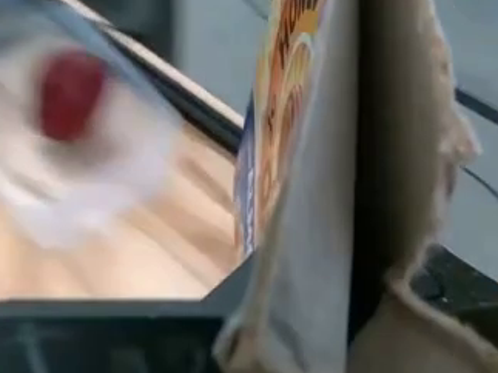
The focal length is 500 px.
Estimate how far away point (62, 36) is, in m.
0.555
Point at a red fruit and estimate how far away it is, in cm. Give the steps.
Pixel: (73, 76)
Edges: (57, 138), (81, 51)
Apparent span = √((81 - 57)² + (138 - 51)²) = 90 px
Real span ≈ 8.1 cm
Depth = focal length · real span / apparent span = 500 · 8.1 / 90 = 45.0 cm
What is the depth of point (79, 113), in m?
0.437
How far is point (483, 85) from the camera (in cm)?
203.3
